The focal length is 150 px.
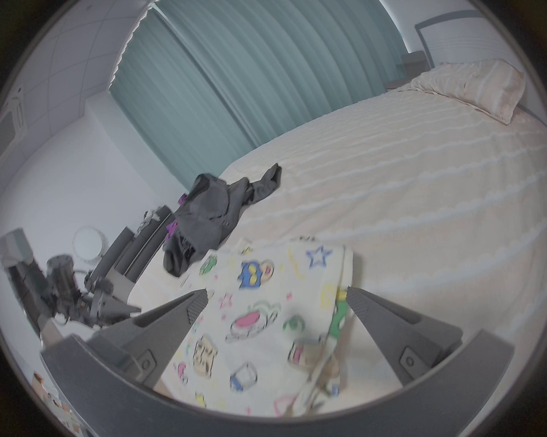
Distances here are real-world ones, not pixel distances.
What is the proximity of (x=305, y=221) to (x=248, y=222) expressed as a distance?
16.1cm

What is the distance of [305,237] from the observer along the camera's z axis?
226mm

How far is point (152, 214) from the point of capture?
6.186 ft

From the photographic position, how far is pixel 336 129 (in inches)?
20.81

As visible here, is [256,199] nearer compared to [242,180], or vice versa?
[256,199]

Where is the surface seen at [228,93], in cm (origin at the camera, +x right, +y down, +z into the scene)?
(-44.2, -124.8, 116.0)

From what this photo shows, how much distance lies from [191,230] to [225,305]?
0.908ft

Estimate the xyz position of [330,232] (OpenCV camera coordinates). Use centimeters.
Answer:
(8.2, 2.0, 20.6)

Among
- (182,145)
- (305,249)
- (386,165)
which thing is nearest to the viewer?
(305,249)

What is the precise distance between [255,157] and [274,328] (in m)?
0.978

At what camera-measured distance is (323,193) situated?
0.912 ft

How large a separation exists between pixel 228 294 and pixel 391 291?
0.191 m

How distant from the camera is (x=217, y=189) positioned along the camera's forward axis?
0.457 metres

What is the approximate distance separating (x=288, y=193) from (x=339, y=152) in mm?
187

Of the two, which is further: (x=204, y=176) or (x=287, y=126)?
(x=287, y=126)

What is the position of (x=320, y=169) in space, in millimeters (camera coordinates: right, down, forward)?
(119, -124, 350)

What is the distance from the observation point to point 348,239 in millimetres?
180

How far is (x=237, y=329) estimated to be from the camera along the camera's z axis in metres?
0.136

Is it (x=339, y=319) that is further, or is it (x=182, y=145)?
(x=182, y=145)

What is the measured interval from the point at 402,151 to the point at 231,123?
1.640 metres

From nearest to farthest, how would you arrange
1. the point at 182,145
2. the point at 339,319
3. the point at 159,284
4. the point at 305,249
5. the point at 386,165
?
the point at 339,319, the point at 305,249, the point at 386,165, the point at 159,284, the point at 182,145

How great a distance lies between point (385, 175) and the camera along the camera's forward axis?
0.703ft

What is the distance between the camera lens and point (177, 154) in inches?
71.76
